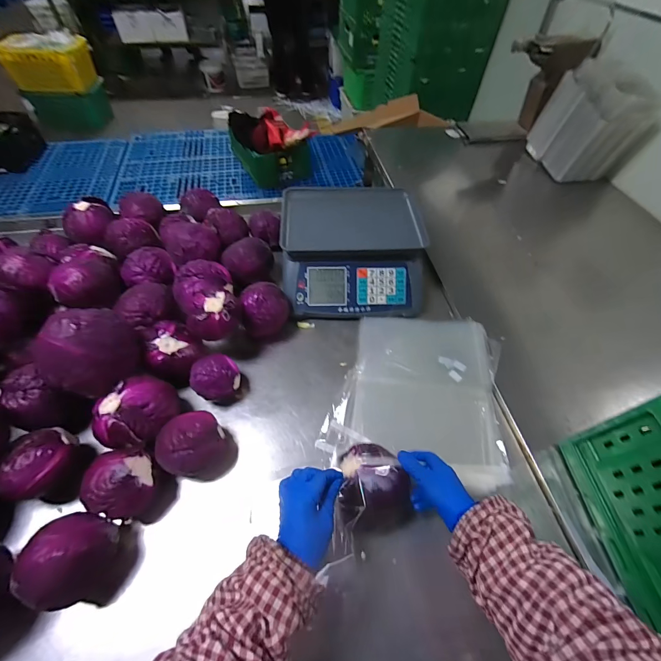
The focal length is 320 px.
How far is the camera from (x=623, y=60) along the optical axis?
1069mm

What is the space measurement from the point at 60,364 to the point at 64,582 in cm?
29.0

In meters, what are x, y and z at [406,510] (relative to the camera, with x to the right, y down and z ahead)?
(0.124, 0.294, 0.521)

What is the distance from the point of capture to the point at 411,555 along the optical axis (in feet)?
1.623

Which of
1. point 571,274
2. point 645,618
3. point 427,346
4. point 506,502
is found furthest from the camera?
point 571,274

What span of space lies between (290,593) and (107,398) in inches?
15.91

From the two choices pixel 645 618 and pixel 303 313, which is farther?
pixel 303 313

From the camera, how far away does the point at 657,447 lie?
41.2cm

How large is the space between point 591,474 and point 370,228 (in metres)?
0.645

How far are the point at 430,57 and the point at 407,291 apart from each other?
1603 mm

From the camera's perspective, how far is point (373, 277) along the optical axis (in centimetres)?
73.3

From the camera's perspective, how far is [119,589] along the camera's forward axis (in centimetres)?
46.8

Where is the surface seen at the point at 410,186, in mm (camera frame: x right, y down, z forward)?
(481, -867, 1911)

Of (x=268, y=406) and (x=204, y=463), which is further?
(x=268, y=406)

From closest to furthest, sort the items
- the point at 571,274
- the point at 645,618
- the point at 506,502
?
the point at 506,502
the point at 645,618
the point at 571,274

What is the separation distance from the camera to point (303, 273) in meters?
0.729

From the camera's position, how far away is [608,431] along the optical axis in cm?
49.1

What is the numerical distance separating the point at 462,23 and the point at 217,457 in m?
2.123

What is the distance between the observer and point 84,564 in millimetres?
412

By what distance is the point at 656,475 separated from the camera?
415mm

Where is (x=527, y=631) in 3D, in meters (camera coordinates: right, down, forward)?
(0.183, 0.280, 0.297)

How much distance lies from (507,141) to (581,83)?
428mm

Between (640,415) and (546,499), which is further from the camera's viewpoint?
(546,499)
